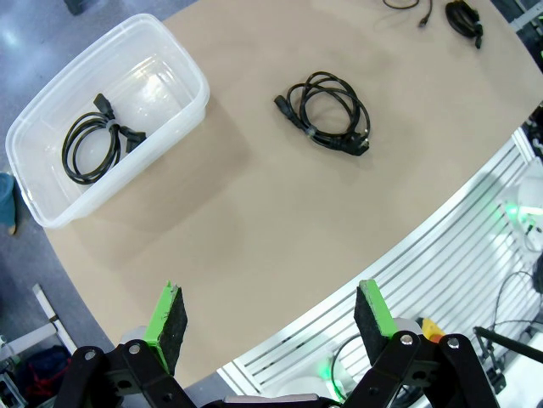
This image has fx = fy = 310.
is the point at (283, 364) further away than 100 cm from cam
No.
